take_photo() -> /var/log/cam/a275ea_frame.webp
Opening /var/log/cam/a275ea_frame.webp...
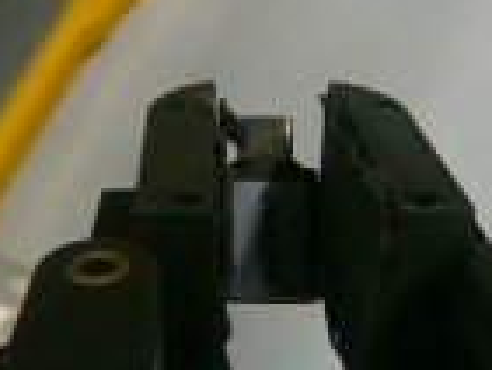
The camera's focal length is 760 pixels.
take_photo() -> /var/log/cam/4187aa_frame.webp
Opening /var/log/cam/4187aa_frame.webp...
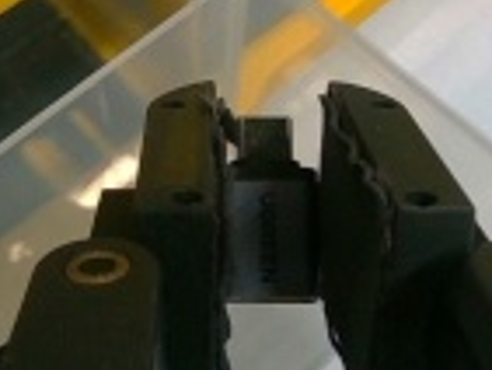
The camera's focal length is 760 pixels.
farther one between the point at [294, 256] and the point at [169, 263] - The point at [294, 256]
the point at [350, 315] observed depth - 8.8 cm
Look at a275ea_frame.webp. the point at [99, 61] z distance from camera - 31.3 cm
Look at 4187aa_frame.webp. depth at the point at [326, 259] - 9.8 cm
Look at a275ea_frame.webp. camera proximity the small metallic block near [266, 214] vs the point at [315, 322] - The small metallic block near [266, 214]
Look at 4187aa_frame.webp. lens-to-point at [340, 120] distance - 9.7 cm
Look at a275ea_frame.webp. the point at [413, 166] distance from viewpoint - 8.4 cm
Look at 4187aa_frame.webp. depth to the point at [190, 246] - 7.9 cm
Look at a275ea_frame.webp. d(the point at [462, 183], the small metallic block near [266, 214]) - 20.5 cm
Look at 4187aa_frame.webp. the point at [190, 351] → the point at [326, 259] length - 2.4 cm
